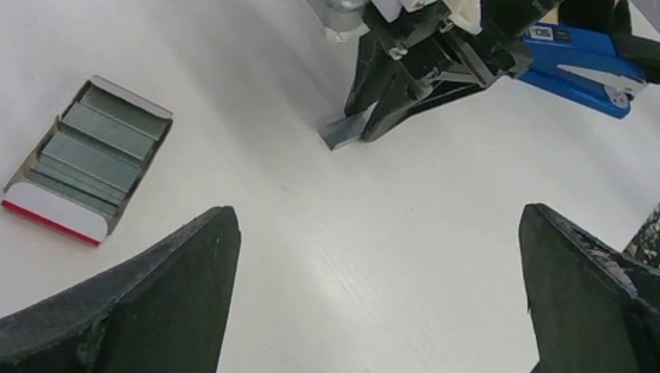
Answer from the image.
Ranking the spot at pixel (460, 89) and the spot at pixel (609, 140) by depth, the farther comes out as the spot at pixel (609, 140).
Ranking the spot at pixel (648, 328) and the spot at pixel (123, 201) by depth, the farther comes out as the spot at pixel (123, 201).
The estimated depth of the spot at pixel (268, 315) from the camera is 273 mm.
